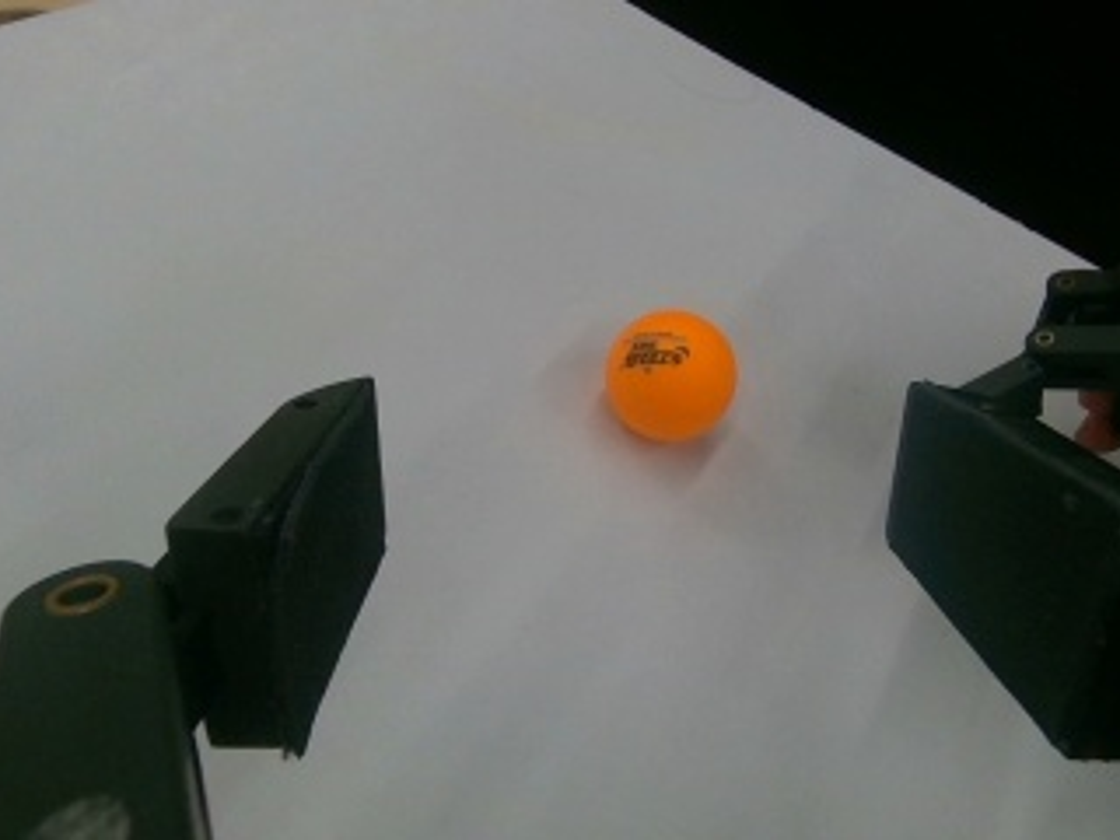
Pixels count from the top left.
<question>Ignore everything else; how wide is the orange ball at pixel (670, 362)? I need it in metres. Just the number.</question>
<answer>0.037</answer>
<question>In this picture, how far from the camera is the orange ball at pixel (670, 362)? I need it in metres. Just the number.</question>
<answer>0.217</answer>
